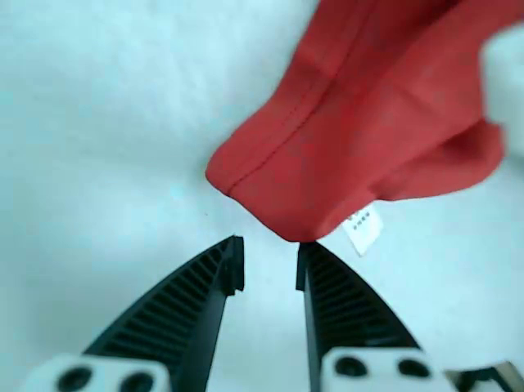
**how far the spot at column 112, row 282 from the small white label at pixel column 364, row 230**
About 12.6 cm

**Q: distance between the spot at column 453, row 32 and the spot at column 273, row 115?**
About 7.0 cm

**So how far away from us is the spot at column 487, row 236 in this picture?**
About 17.5 cm

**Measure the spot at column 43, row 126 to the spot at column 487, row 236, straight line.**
About 20.2 cm

